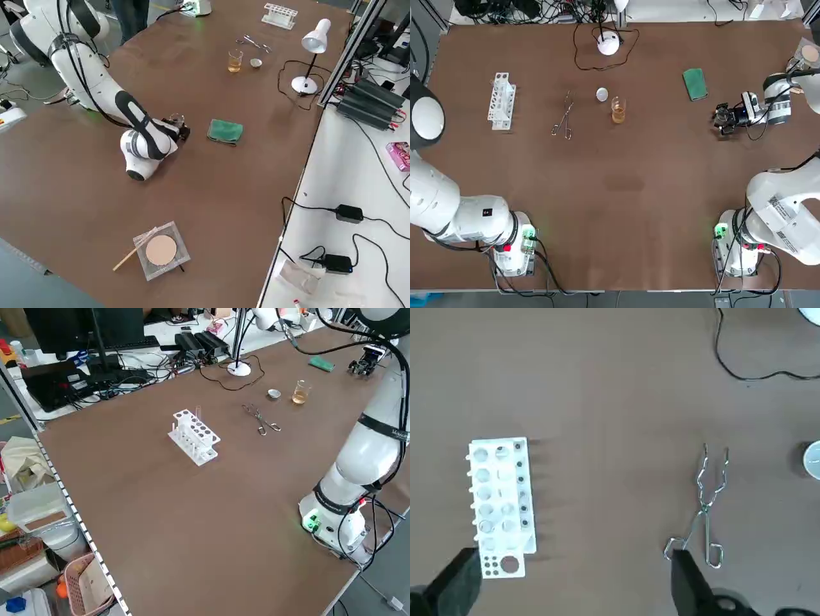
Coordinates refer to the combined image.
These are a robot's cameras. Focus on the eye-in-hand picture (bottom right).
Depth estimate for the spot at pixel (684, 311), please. About 56.2 cm from the camera.
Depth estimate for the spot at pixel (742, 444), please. About 60.4 cm from the camera.
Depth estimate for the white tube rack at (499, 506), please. About 51.0 cm from the camera.
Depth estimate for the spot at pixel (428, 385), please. About 56.3 cm from the camera.
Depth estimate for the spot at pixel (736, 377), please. About 58.4 cm from the camera.
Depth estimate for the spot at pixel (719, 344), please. About 57.4 cm from the camera.
